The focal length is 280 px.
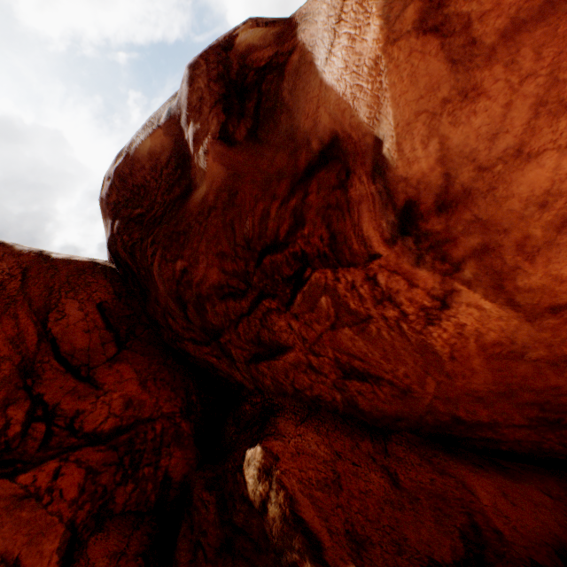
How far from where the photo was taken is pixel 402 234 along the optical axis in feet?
15.2

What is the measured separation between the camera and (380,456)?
6.72m

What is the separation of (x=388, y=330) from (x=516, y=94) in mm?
3825

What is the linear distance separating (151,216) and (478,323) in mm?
10215

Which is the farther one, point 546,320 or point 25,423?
point 25,423

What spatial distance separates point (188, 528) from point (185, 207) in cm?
844

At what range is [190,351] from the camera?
1052 centimetres

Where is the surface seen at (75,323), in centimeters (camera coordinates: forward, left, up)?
(942, 690, -134)

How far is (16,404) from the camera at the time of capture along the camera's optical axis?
284 inches

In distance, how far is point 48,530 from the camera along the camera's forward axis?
598cm

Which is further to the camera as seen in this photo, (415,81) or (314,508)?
(314,508)

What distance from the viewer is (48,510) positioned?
20.1 ft

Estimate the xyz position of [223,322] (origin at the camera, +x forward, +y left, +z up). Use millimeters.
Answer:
(8070, 1702, -1097)

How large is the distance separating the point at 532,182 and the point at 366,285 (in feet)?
8.77

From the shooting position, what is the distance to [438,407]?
20.1ft

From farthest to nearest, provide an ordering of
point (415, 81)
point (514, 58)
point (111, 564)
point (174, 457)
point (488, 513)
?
point (174, 457) > point (111, 564) > point (488, 513) > point (415, 81) > point (514, 58)

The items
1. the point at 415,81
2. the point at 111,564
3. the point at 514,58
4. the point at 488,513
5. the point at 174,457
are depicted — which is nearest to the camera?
the point at 514,58

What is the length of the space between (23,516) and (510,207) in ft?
34.0

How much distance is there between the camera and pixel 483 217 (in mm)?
3941

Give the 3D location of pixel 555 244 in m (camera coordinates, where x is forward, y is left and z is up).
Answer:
(3.69, -3.54, 0.51)

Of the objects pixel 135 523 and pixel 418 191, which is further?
pixel 135 523

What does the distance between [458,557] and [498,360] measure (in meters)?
3.47

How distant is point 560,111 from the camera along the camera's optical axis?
330 cm
